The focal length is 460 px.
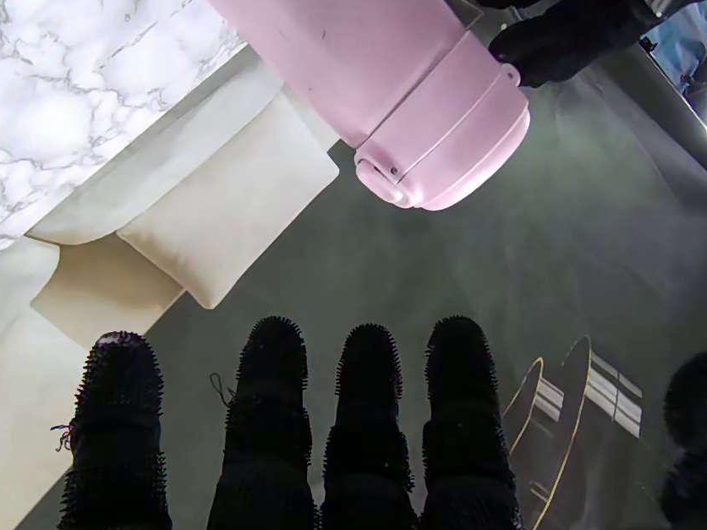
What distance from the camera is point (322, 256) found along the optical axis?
69.1 cm

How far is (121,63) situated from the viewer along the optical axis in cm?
31.9

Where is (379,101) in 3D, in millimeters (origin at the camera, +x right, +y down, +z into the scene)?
(9, -60, 173)

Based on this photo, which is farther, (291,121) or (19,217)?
(291,121)

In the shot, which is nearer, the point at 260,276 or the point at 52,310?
the point at 52,310

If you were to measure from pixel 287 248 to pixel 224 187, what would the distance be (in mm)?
121

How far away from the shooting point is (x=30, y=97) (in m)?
0.263

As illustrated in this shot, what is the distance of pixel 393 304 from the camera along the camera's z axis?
0.715m

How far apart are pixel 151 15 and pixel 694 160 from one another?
137.5 centimetres

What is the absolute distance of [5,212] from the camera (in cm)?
33.3

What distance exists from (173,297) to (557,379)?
0.615 meters

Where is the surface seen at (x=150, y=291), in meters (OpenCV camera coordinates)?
(-0.247, 0.032, 0.559)

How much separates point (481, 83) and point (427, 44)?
2.4 cm

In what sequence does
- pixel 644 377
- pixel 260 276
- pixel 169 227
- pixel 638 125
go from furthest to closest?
pixel 638 125
pixel 644 377
pixel 260 276
pixel 169 227

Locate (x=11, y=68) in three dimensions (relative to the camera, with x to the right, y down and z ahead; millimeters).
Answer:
(-173, -99, 234)

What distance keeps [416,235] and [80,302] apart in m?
0.492

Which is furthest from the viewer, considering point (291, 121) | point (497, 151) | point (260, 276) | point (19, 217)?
point (291, 121)

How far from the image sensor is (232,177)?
647 millimetres

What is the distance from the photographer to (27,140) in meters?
0.292

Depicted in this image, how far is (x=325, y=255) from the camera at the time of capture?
27.25 inches

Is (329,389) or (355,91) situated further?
(329,389)

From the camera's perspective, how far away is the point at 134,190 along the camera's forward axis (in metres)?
0.565

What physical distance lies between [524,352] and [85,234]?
0.664 metres
